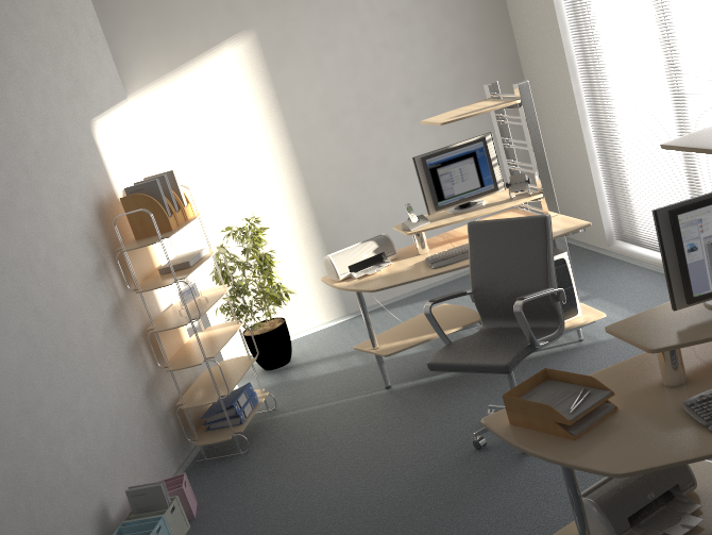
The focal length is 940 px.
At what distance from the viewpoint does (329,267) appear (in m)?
5.87

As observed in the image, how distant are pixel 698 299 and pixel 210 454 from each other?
11.2 feet

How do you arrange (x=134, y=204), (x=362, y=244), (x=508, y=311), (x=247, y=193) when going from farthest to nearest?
1. (x=247, y=193)
2. (x=362, y=244)
3. (x=134, y=204)
4. (x=508, y=311)

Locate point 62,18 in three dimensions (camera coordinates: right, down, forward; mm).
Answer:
(-1701, -1436, 5585)

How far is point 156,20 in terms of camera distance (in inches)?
270

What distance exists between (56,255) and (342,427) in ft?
6.20

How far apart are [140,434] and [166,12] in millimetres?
3159

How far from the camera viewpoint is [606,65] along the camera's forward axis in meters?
6.67

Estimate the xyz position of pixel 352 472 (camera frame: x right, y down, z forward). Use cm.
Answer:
(-2, 109, 495)

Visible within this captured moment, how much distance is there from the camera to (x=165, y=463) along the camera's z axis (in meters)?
5.49

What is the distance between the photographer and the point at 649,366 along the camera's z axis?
135 inches

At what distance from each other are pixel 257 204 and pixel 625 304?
112 inches

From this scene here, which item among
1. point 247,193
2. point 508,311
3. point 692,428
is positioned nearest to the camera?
point 692,428

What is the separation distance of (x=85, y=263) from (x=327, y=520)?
6.41 ft

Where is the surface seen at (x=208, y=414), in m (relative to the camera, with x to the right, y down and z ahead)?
(-0.91, 0.91, 5.79)

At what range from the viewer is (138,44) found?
22.5 ft

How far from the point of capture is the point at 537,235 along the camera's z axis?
15.3ft

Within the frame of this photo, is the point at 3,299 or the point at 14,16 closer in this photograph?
the point at 3,299

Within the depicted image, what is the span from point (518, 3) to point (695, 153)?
2157 mm

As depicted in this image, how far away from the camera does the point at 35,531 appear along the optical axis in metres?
4.27

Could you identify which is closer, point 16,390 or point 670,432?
point 670,432

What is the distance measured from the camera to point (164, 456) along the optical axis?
217 inches
